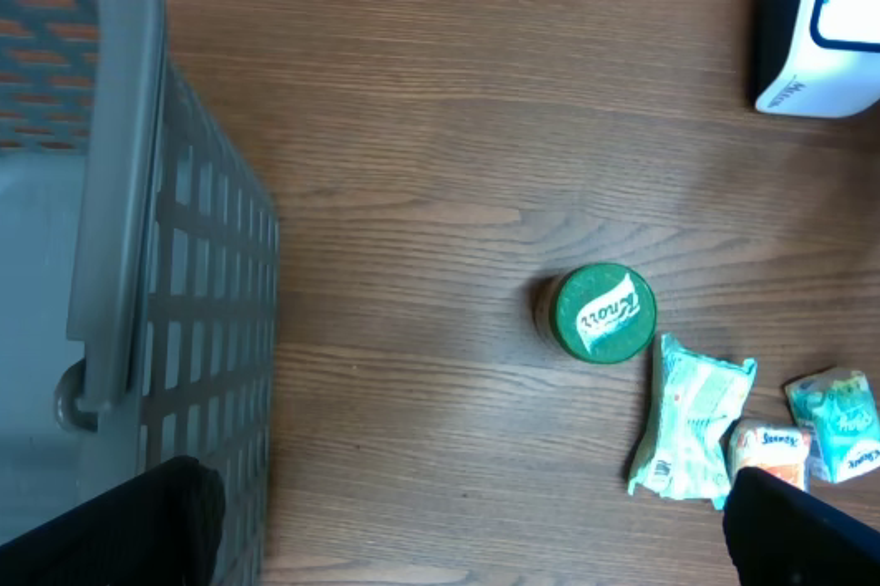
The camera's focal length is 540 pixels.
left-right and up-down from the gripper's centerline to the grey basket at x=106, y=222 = Left 3.9 inches / up 1.0 inches
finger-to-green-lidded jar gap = 10.0 inches
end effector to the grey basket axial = 2.8 inches
